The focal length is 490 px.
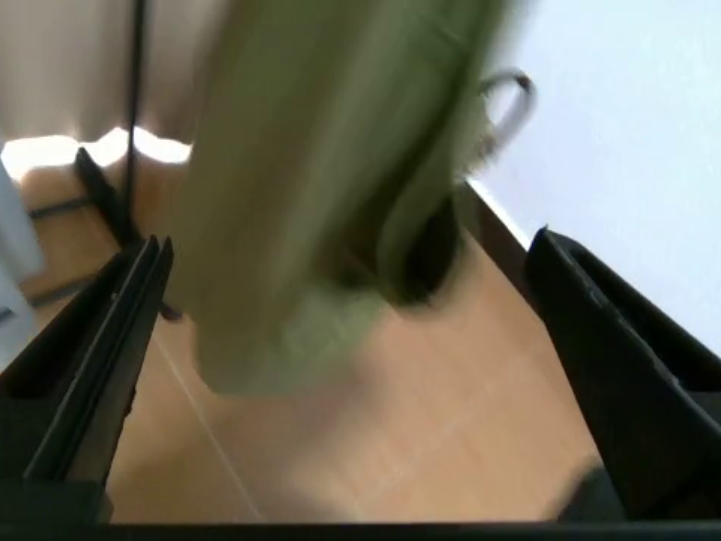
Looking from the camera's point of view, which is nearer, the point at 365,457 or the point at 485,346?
the point at 365,457

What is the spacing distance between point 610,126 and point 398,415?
717mm

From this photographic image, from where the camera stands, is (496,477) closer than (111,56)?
No

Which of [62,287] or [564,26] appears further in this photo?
[564,26]

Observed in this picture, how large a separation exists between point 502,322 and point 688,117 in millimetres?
534

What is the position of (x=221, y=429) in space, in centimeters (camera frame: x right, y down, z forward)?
(-22.7, 25.9, 78.5)

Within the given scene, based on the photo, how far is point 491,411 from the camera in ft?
3.416

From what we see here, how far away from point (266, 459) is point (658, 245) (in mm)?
891

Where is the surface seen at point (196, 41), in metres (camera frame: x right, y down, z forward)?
(-0.293, -0.409, 0.847)

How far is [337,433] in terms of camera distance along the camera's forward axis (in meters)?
0.867

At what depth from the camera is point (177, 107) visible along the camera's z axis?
94.0 centimetres

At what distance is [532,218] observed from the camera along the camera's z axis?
1.245 m

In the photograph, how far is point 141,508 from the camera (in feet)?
2.223

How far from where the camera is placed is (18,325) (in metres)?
0.465

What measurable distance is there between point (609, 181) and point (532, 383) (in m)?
0.463

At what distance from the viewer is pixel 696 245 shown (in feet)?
3.378

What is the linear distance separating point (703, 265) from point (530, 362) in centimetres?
38.4

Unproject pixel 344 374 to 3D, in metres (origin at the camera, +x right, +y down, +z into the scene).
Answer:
(-0.032, 0.198, 0.937)

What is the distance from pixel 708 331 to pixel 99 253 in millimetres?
1209

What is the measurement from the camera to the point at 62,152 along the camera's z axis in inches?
34.65

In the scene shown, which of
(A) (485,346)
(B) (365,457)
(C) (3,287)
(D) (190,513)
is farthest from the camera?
(A) (485,346)

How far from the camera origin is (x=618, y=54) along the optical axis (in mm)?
984

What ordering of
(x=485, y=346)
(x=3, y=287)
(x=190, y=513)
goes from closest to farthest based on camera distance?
1. (x=3, y=287)
2. (x=190, y=513)
3. (x=485, y=346)
